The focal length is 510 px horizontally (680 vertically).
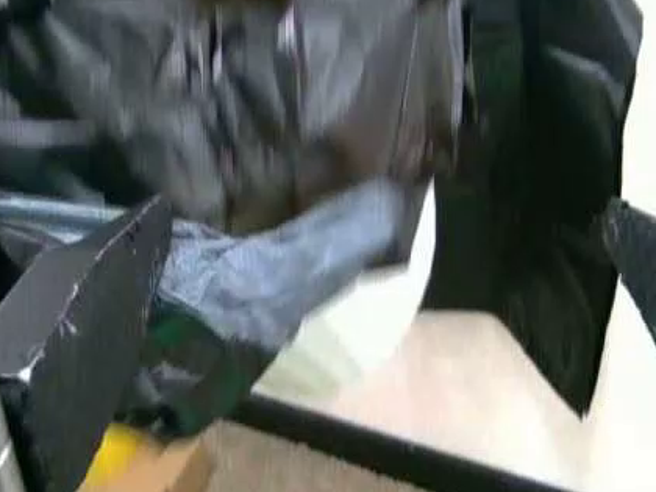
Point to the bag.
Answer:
(275, 89)

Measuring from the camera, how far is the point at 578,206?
0.417m

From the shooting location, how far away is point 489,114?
0.440 m

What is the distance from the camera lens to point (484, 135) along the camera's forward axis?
1.477 ft

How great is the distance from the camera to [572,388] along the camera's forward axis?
1.639 ft

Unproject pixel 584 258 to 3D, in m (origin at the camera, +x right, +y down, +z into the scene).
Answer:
(0.219, 0.008, 0.431)

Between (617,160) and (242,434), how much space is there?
0.570m

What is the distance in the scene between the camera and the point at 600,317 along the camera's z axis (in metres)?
0.441

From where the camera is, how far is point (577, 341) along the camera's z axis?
1.553ft

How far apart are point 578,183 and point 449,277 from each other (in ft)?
0.514

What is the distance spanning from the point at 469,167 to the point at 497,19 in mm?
103

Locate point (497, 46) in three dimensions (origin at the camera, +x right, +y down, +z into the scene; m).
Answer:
(0.142, -0.126, 0.416)

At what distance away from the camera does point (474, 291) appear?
53.1cm

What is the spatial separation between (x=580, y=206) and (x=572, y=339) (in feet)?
0.359

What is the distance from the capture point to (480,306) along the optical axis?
1.769 feet
